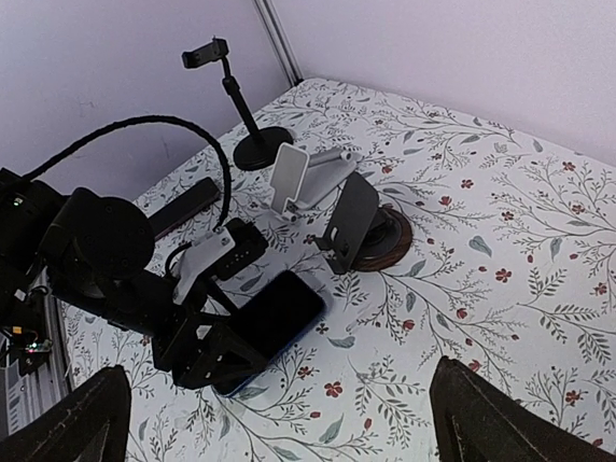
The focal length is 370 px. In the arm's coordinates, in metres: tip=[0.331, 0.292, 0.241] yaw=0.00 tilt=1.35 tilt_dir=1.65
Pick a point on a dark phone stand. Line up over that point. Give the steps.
Dark phone stand: at (359, 227)
Where the gripper would land: below the picture
Error right in the picture: about 0.025 m
Error up in the picture: about 0.233 m
Picture right, in the arm's axes = (cos(yaw), sin(yaw)) = (cos(0.00), sin(0.00)) = (1.000, 0.000)
Picture up, in the arm's axes = (-sin(yaw), cos(yaw)) = (0.000, 1.000)
Move = error right * picture right + error up * picture up = 0.025 * (1.000, 0.000) + 0.233 * (0.000, 1.000) = (0.025, 0.233) m
New position = tip + move = (0.331, 0.292) + (0.025, 0.233) = (0.356, 0.525) m
Distance to move = sqrt(0.025^2 + 0.233^2) = 0.234 m
Lined up to begin with (within 0.02 m)? 0.234 >= 0.02, so no
